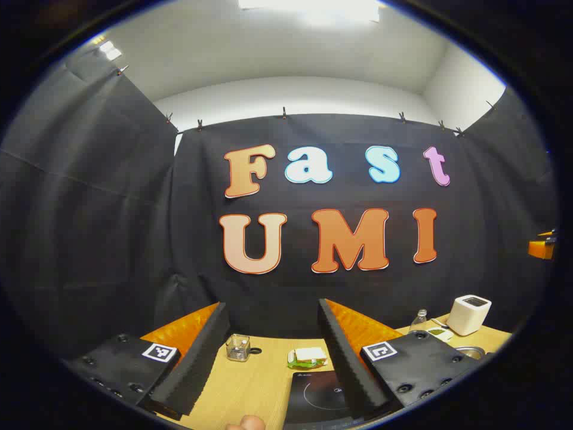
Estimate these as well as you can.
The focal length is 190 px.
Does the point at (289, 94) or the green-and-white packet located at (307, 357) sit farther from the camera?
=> the point at (289, 94)
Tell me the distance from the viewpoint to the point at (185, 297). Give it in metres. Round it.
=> 0.79 metres
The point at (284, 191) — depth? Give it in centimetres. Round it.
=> 90 centimetres
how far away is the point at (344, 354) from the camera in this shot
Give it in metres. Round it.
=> 0.07 metres
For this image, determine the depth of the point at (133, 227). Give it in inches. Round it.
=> 23 inches
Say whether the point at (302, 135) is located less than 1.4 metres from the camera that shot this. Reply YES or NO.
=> YES
